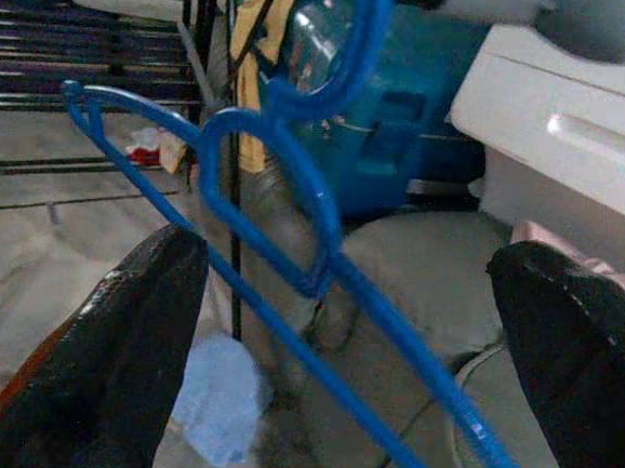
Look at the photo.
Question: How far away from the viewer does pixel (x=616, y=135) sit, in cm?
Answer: I'd estimate 39.5 centimeters.

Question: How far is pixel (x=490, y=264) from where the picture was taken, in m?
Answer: I'd say 0.103 meters.

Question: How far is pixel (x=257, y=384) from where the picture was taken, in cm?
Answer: Somewhere near 86.3 centimeters.

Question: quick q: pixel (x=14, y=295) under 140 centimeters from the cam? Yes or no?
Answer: yes

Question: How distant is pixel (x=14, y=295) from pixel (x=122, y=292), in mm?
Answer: Around 1145 millimeters, point to point.

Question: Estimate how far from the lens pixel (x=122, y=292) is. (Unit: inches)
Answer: Around 2.8 inches.

